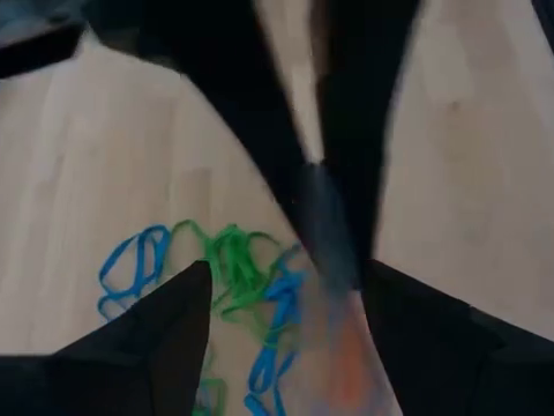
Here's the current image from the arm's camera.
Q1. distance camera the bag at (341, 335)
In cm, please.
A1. 29.5cm

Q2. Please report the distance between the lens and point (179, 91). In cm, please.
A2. 41.6cm

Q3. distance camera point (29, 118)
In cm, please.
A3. 43.3cm

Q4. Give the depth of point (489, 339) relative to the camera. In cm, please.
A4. 6.4cm

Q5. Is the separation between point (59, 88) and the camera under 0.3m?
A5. no

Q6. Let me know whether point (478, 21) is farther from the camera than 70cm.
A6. no

